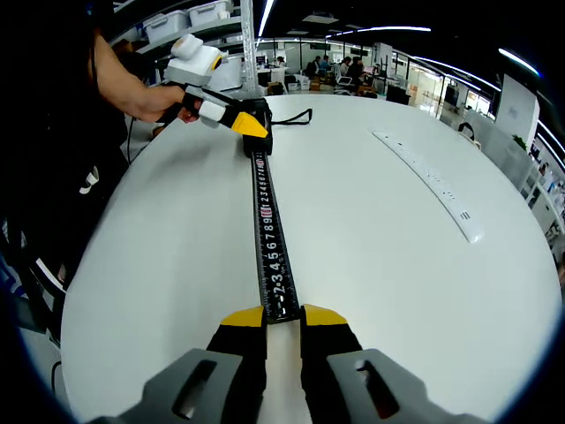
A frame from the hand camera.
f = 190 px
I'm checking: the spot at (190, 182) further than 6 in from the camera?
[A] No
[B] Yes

[B] Yes

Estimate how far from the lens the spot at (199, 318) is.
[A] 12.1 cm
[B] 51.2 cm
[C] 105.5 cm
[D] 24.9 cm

[A] 12.1 cm

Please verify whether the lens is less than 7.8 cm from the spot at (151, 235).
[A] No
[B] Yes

[A] No

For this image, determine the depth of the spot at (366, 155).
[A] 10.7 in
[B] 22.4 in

[A] 10.7 in

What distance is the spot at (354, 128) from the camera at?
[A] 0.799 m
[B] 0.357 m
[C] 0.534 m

[B] 0.357 m

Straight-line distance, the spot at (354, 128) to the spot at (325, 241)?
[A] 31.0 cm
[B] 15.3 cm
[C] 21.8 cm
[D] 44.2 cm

[A] 31.0 cm

